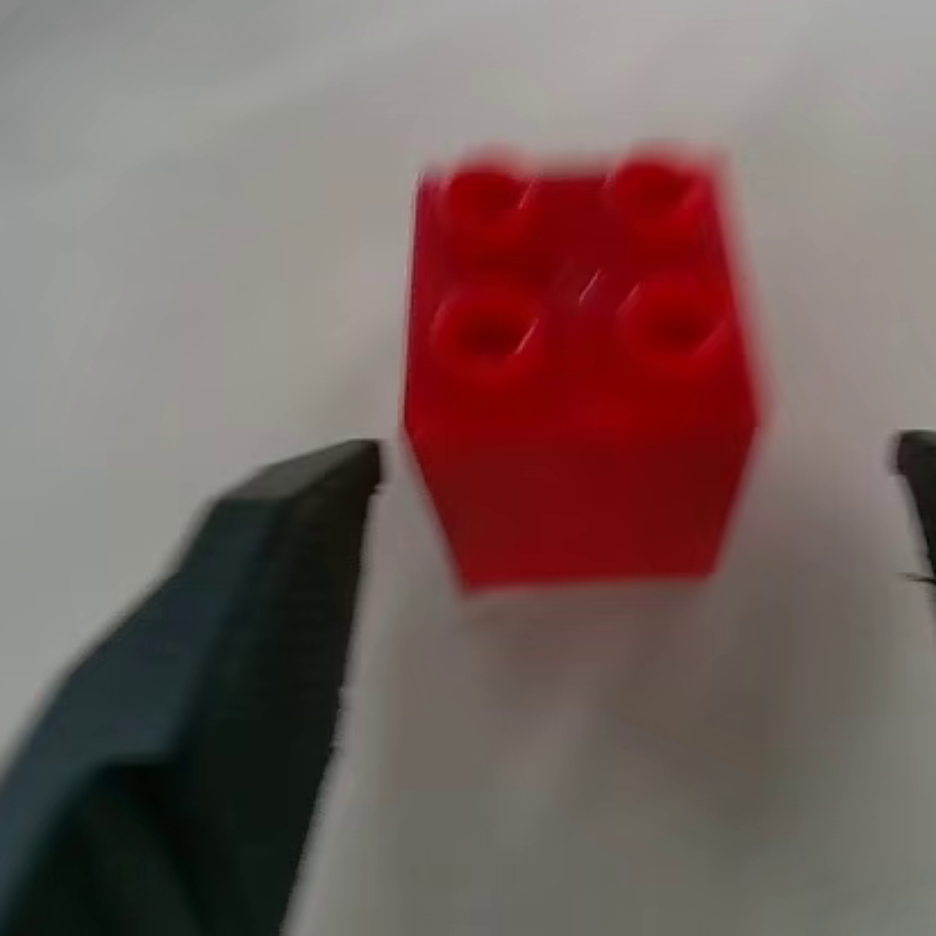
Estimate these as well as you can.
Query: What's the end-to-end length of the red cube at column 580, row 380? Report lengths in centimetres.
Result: 5.2 cm
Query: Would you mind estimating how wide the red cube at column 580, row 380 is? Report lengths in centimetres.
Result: 3.5 cm
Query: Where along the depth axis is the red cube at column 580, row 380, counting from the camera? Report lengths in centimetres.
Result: 9.3 cm
